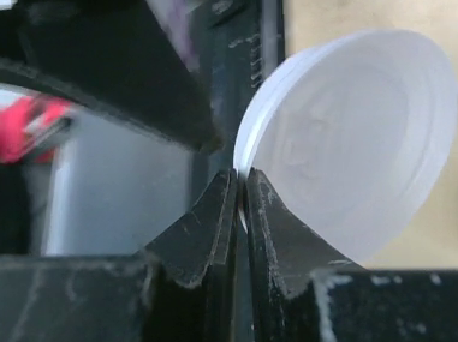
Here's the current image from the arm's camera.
> Is the gap between the fingertips and the white lid smaller than 0.077 m?
[1] No [2] Yes
2
